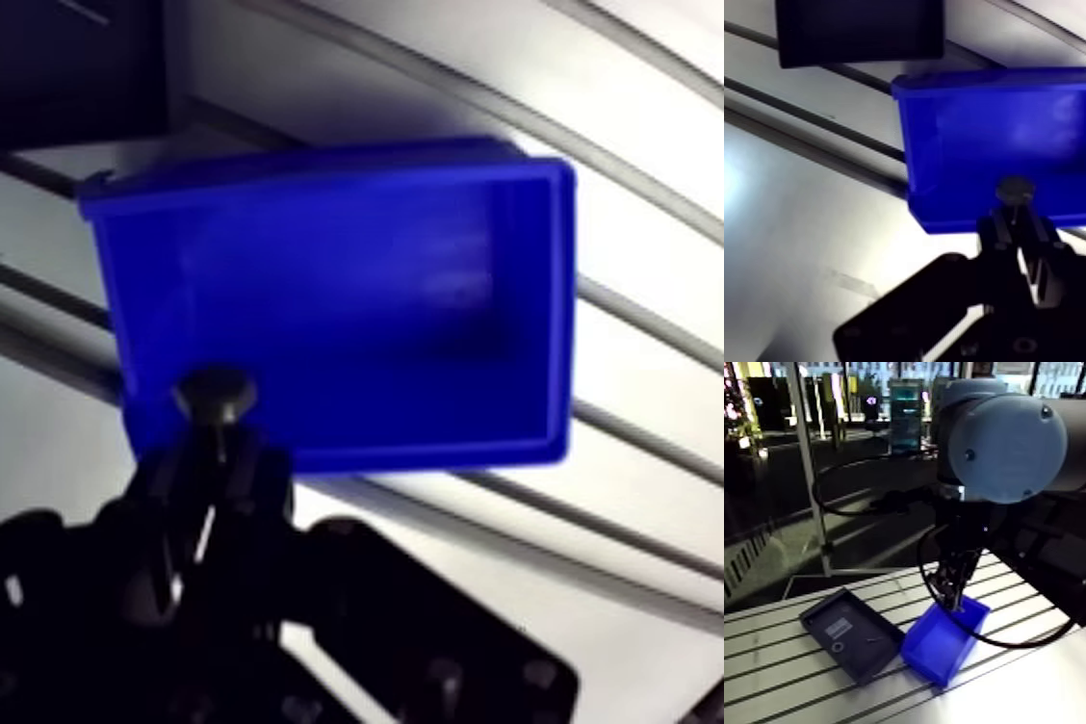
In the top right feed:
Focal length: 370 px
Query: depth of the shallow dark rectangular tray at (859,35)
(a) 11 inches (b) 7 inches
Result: (a) 11 inches
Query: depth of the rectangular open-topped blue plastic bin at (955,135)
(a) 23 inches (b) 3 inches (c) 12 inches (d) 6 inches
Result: (c) 12 inches
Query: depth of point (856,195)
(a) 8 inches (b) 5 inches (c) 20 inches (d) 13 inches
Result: (d) 13 inches
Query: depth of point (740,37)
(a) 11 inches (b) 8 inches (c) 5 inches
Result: (a) 11 inches
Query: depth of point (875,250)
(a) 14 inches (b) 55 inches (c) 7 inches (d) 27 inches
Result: (a) 14 inches
